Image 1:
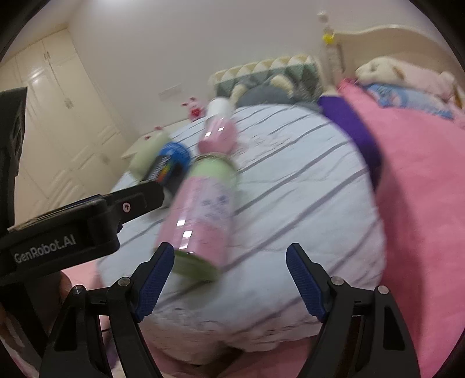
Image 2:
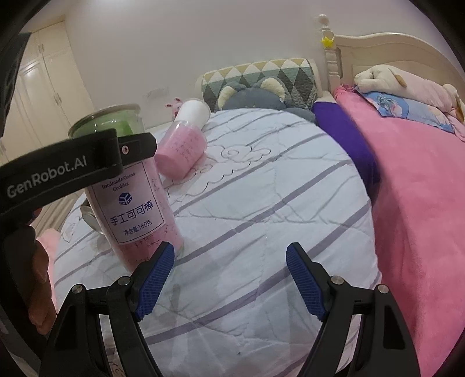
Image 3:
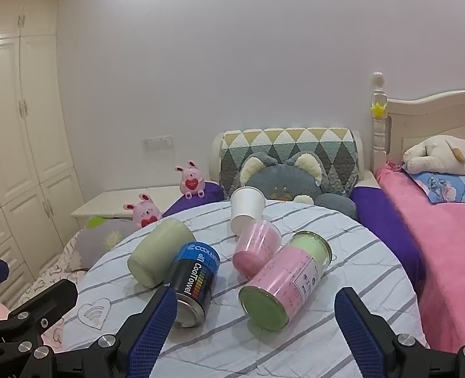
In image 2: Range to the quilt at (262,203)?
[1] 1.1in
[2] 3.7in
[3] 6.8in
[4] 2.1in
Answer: 3
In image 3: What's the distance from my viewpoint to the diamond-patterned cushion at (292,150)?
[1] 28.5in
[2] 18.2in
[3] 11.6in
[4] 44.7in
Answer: 4
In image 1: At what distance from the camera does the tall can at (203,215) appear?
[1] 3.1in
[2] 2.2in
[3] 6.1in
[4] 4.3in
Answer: 3
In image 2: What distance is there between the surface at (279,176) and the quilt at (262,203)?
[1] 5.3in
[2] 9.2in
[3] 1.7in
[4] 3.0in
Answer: 3
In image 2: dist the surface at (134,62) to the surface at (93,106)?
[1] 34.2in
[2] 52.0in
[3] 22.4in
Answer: 1
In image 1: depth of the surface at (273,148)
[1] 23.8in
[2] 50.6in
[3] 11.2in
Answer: 3
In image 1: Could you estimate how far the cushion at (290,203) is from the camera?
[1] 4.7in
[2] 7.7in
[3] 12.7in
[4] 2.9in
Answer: 2
